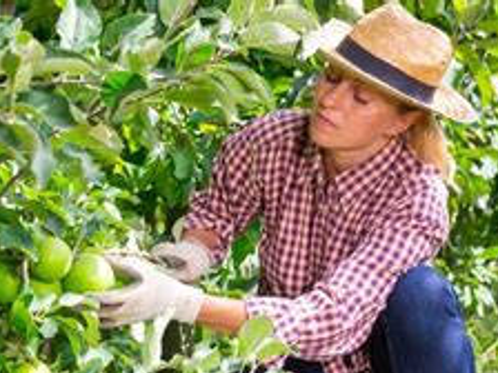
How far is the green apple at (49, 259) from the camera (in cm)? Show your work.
Edges: (52, 236), (52, 282)
True span ~ 6.3 cm
Apparent span = 282 - 236 = 46 px
Focal length ~ 1460 px
Distance from the camera = focal length * true span / apparent span = 1460 * 6.3 / 46 = 200.0 cm
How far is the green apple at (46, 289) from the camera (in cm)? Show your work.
Edges: (30, 287), (62, 291)
True span ~ 4.4 cm
Apparent span = sqrt((62 - 30)**2 + (291 - 287)**2) = 32 px
Distance from the camera = focal length * true span / apparent span = 1460 * 4.4 / 32 = 200.8 cm
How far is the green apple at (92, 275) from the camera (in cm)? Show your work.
Edges: (63, 278), (115, 278)
True span ~ 7.3 cm
Apparent span = 115 - 63 = 52 px
Distance from the camera = focal length * true span / apparent span = 1460 * 7.3 / 52 = 205.0 cm
